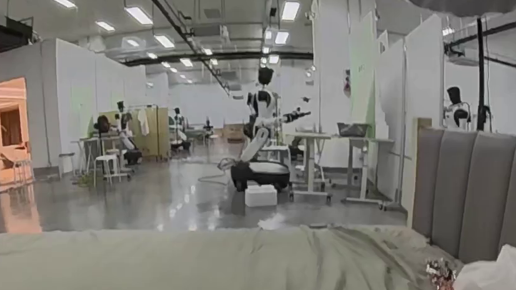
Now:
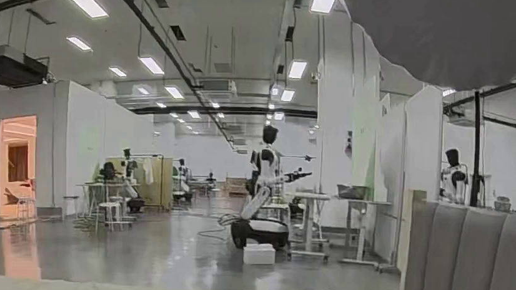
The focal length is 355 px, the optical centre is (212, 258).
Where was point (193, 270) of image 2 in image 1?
[195, 216]
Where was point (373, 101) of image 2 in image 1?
[370, 38]
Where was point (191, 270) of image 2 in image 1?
[193, 216]
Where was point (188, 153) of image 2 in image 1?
[183, 102]
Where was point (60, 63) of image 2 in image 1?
[45, 22]
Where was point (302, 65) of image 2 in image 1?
[295, 6]
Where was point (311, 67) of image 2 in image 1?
[304, 7]
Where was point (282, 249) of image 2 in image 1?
[283, 190]
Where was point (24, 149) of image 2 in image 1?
[15, 113]
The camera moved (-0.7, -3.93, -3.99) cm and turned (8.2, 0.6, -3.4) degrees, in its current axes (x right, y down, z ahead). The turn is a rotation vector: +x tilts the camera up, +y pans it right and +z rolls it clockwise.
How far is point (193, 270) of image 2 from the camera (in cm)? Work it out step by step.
In image 1: (195, 216)
Lens distortion: small
Without the rotation = (195, 216) rotated by (-8.2, -0.6, 3.4) degrees = (192, 266)
Disparity in y = 266 - 270 = -4 px, too small to triangulate
Depth by eye: about 348.1 cm
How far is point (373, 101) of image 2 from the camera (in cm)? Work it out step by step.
In image 1: (370, 38)
Lens distortion: too large to triangulate
Depth by eye: about 357.7 cm
